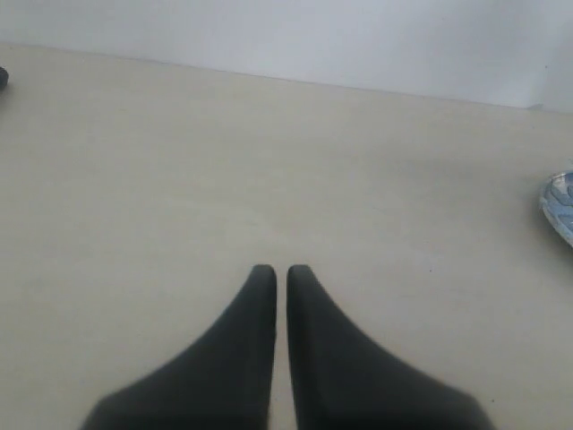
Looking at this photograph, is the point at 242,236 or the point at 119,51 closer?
the point at 242,236

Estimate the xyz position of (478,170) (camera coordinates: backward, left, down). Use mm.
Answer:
(-513, -224, -29)

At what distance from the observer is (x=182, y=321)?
297mm

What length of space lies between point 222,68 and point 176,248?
1.251 ft

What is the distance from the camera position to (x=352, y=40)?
615 mm

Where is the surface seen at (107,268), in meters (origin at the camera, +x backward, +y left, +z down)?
(-0.335, 0.133, 0.055)

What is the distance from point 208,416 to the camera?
50 mm

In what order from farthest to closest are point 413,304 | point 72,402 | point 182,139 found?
point 182,139
point 413,304
point 72,402

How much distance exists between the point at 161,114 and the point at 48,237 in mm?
229

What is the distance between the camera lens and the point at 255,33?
2.041 feet

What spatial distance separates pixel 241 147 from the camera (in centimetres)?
49.7

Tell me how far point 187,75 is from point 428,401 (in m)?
0.631

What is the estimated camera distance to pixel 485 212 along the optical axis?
0.446 meters

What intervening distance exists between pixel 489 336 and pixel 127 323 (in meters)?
0.252

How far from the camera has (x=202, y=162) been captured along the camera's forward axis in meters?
0.465

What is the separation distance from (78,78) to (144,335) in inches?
16.79

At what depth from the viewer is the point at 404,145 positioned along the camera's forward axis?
53.9 centimetres

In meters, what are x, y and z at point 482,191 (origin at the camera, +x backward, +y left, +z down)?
(-0.478, -0.213, -0.004)

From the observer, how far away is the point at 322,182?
0.459 meters

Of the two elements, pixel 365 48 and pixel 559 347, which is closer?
pixel 559 347

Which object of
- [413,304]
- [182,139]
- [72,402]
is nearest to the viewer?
[72,402]

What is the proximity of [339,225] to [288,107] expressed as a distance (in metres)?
0.237

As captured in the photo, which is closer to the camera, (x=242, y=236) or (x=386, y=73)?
(x=242, y=236)
